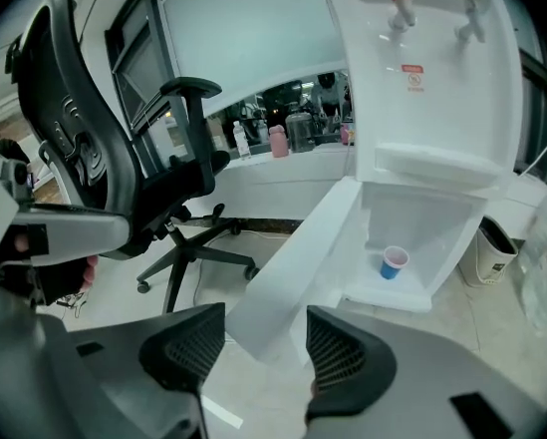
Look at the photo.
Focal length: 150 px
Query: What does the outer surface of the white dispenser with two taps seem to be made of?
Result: Smooth plastic
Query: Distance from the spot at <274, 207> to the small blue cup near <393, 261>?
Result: 20.7 inches
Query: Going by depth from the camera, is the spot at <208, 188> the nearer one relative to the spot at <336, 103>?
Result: yes
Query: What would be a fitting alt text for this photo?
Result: A robot gripper's view of a white water dispenser beside a black office chair in an indoor room.
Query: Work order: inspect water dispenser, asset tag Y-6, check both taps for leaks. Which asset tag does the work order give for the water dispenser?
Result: Y-6
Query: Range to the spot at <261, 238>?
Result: 31.2 inches
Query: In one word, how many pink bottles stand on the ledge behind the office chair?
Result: One
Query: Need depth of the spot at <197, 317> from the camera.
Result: 2.5 inches
